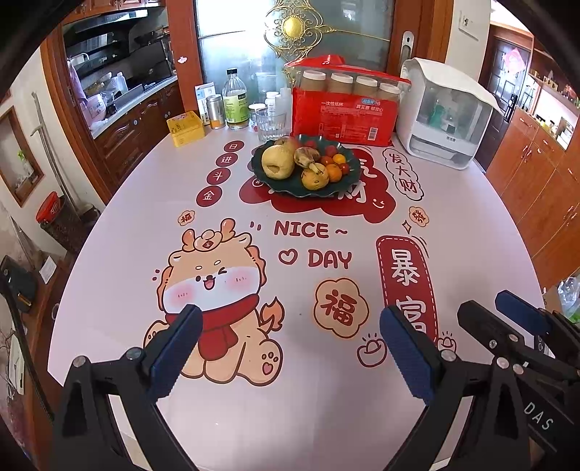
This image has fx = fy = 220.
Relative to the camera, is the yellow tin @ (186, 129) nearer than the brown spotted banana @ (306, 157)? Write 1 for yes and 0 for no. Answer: 0
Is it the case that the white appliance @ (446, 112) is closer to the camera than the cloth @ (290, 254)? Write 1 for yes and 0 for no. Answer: 0
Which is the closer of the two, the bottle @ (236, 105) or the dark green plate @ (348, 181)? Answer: the dark green plate
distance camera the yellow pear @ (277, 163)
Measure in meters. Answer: approximately 0.398 m
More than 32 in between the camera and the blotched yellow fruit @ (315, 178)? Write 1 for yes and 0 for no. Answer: 0
